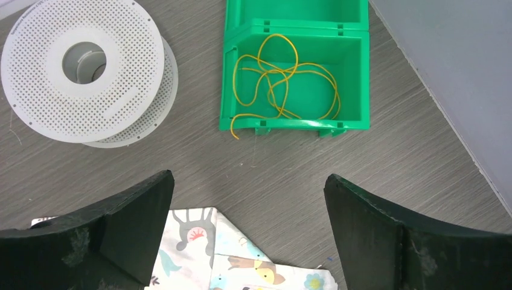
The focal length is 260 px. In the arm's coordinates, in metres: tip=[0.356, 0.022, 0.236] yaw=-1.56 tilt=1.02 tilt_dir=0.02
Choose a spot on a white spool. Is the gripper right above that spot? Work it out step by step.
White spool: pixel (72, 35)
Where the gripper would land: (252, 184)
Offset right in the image ≈ -0.223 m
Offset up in the image ≈ 0.181 m
Image right, in the arm's axes = (cos(yaw), sin(yaw)) = (cos(-1.56), sin(-1.56)) = (0.011, -1.000)
Image up, in the arm's axes = (-sin(yaw), cos(yaw)) = (1.000, 0.011)
Move = offset right · image right + offset up · image up = -0.223 · (0.011, -1.000) + 0.181 · (1.000, 0.011) = (0.179, 0.225) m
Target = tip + move = (0.356, 0.022) + (0.179, 0.225) = (0.535, 0.247) m
Length of the move = √(0.179² + 0.225²) = 0.288 m
Lined up (within 0.02 m)? 0.288 ≥ 0.02, so no
